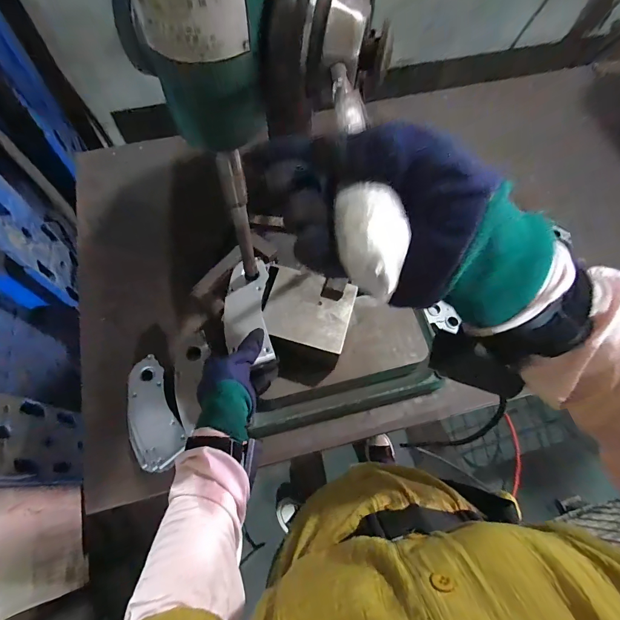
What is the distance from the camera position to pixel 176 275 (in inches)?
29.89

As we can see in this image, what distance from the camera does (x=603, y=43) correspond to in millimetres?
1363

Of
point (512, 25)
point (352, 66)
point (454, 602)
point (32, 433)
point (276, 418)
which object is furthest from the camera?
point (512, 25)

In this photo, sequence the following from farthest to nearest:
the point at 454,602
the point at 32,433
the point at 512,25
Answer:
the point at 512,25, the point at 32,433, the point at 454,602

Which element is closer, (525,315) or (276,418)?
(525,315)

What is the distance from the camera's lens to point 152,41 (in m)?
0.24

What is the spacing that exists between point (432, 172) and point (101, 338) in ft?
2.23

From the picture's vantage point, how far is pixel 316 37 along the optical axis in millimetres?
258

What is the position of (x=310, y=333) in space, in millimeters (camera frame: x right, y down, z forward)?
(0, 37, 518)

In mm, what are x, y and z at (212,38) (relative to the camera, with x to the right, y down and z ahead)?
(-62, -168, 229)

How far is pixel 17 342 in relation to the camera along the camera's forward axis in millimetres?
841

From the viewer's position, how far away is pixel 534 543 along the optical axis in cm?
21.4

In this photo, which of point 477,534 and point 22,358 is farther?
point 22,358

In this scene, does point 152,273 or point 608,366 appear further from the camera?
point 152,273

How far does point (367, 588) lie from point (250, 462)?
256mm

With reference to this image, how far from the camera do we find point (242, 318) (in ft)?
1.72

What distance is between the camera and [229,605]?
12.42 inches

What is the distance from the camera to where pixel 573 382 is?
23.7cm

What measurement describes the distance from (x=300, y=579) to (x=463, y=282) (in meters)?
0.21

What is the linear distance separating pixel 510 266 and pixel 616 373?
0.11 m

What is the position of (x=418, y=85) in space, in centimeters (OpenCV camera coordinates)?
(36.0, -75.4, 126.6)

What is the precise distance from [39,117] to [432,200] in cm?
112.0

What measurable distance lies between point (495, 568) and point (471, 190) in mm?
213
